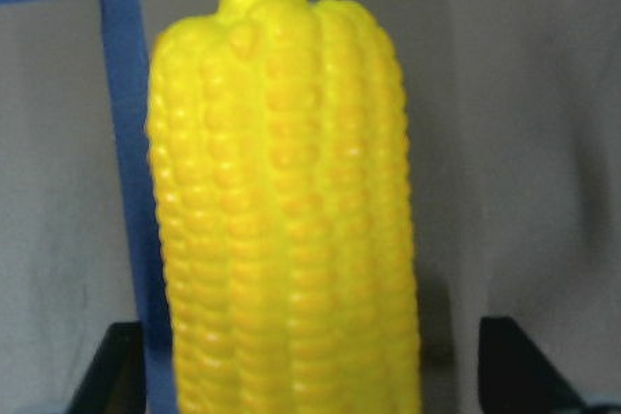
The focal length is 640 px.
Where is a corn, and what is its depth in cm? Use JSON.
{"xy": [278, 97], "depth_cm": 10.5}
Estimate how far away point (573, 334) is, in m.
0.15
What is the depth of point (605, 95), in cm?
15.1
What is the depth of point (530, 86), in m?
0.15
